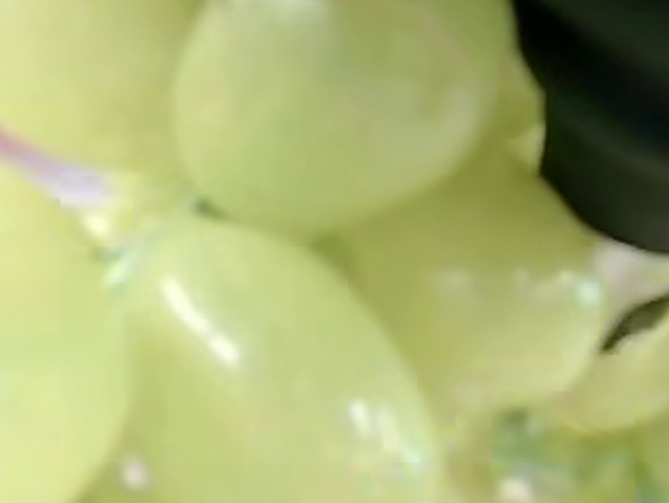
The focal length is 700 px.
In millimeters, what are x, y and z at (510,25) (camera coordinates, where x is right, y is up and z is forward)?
(15, 19, 63)

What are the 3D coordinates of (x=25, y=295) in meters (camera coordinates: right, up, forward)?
(-0.024, -0.004, 0.056)

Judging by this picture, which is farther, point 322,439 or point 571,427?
point 571,427

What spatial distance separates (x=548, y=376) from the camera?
0.069 metres

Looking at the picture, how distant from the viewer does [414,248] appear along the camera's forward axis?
0.067m

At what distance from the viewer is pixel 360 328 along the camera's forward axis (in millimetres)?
64

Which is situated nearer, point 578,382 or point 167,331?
point 167,331

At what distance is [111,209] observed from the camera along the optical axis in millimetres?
76

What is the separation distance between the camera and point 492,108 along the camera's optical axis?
0.064m

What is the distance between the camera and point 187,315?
2.32 inches

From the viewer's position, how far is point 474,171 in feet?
0.227

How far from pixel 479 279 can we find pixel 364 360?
0.045ft

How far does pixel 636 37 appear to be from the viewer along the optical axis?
0.054 metres

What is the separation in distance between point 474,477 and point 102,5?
3.12 inches

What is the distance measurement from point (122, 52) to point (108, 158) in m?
0.011

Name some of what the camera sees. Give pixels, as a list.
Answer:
- grapes [257,418]

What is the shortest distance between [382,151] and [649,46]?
0.022m
